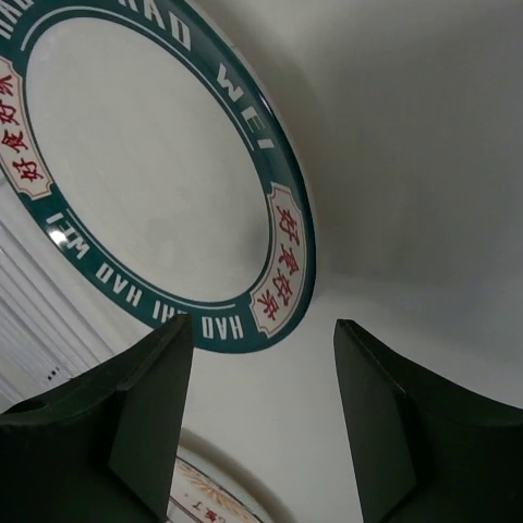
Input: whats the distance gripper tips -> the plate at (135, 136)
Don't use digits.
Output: ten centimetres
